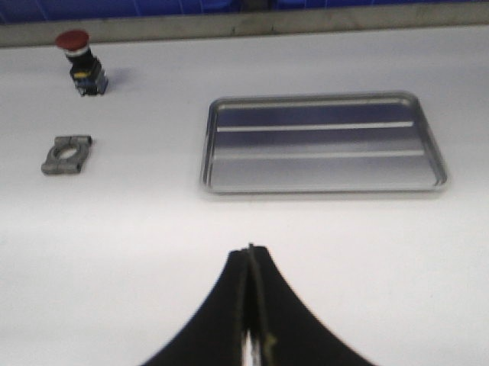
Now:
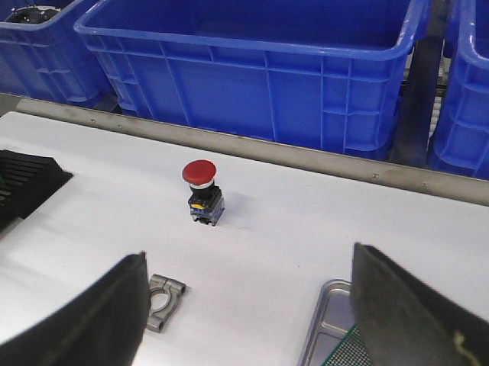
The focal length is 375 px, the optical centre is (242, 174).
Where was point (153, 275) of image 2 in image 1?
[57, 138]
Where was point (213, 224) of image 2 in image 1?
[101, 94]
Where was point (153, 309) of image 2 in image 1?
[65, 158]
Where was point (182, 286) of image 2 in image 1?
[88, 138]
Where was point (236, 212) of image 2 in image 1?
[121, 81]
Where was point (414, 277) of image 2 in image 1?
on the gripper
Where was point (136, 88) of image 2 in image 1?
out of view
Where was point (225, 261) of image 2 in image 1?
[123, 115]
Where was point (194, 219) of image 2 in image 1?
[82, 94]
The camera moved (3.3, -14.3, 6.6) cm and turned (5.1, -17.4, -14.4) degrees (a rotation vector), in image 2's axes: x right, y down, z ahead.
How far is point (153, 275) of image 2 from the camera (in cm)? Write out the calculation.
Match in image 1: (57, 138)
Lens distortion: small
With the camera's turn undone = (57, 138) rotated by (-5.1, 17.4, 14.4) degrees = (192, 146)
Disparity in y = 146 - 275 = -129 px
Pixels from centre = 146 - 174 = -28 px
Depth = (focal length · move down - pixels from centre · move ahead) / disparity = (375 · (-14.3) - (-28) · 6.6) / (-129) = (-5362.5 - (-184.8)) / (-129) = -5177.7 / (-129) = 40.1 cm
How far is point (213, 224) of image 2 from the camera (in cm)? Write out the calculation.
Match in image 1: (101, 94)
Lens distortion: small
With the camera's turn undone = (101, 94) rotated by (-5.1, 17.4, 14.4) degrees = (239, 115)
Disparity in y = 115 - 224 = -109 px
Pixels from centre = 115 - 174 = -59 px
Depth = (focal length · move down - pixels from centre · move ahead) / disparity = (375 · (-14.3) - (-59) · 6.6) / (-109) = (-5362.5 - (-389.4)) / (-109) = -4973.1 / (-109) = 45.6 cm
